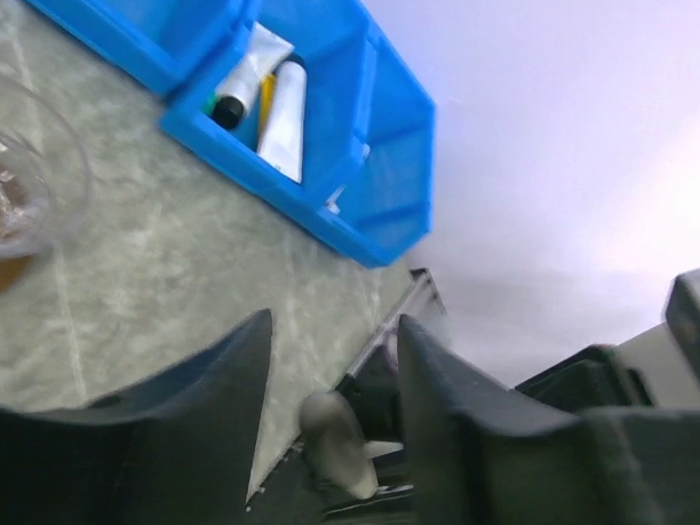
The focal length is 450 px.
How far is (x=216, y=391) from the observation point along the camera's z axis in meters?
0.088

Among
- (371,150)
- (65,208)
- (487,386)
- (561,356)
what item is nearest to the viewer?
(487,386)

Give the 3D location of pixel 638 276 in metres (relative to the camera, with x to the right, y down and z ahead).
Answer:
(0.393, 0.019, 0.601)

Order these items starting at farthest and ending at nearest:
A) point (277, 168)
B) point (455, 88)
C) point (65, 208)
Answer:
point (455, 88), point (277, 168), point (65, 208)

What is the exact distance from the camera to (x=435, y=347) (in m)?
0.109

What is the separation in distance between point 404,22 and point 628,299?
0.489 metres

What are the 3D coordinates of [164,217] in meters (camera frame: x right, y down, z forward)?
(-0.159, -0.038, 0.383)

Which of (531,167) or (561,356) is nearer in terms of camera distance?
(531,167)

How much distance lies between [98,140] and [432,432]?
14.43 inches

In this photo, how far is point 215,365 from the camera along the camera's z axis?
3.75 inches

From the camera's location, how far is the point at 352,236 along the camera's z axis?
19.96 inches

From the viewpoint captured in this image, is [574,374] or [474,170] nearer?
[574,374]

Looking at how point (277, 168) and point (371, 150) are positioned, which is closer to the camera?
point (277, 168)

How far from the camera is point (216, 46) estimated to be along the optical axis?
34.5 cm

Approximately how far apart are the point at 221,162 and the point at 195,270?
0.326ft

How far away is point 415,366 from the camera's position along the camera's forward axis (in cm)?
9.9

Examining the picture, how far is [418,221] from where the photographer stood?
1.794ft

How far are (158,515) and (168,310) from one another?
328 mm

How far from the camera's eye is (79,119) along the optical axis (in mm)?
341

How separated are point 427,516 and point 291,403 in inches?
15.61

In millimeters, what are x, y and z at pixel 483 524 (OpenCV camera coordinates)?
(18, 36, 60)

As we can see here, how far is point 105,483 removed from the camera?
0.181ft

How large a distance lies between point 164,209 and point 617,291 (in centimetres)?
59.3
